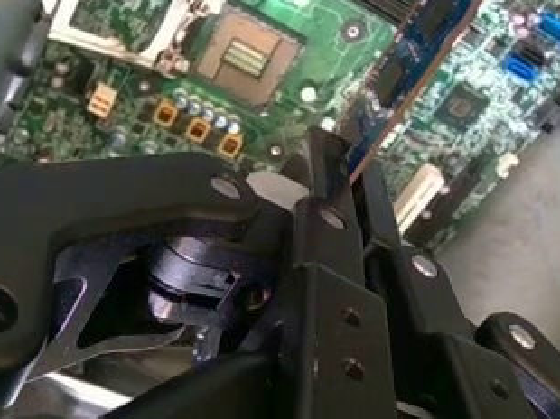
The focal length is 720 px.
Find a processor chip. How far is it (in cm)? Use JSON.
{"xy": [248, 56], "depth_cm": 34.9}
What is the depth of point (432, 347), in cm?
10.0
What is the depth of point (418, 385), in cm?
10.0
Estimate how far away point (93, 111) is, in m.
0.345
